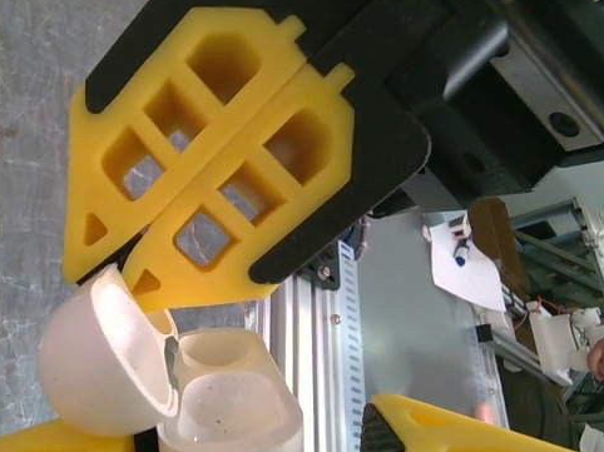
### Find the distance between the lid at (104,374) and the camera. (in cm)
Roughly 6.3 cm from the viewpoint.

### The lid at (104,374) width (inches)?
Just about 0.8 in.

